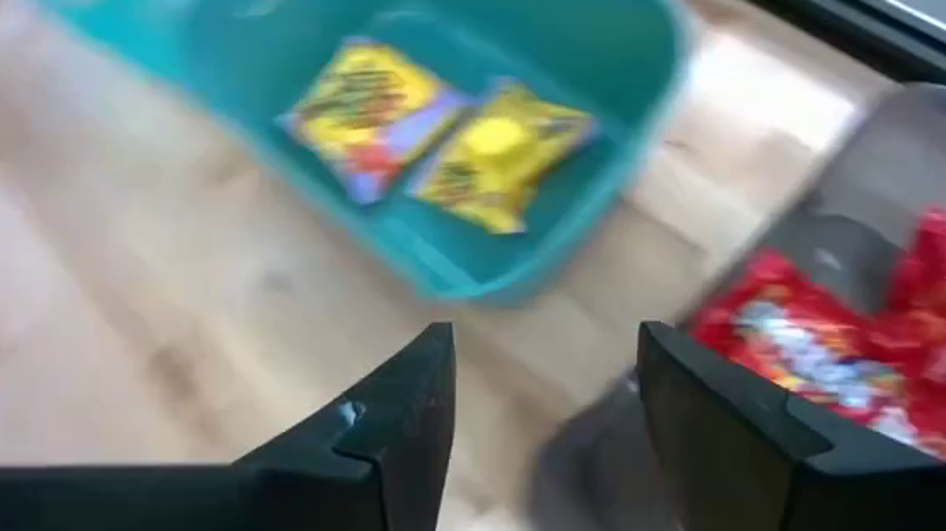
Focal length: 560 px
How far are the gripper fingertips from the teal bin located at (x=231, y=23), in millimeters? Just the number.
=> 243
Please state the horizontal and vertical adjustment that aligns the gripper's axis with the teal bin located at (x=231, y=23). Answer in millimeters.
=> left 141 and up 68
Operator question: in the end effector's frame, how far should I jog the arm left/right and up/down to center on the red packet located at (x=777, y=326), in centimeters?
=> right 9.1 and down 4.1
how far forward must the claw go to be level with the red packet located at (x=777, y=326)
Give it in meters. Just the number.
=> 0.090
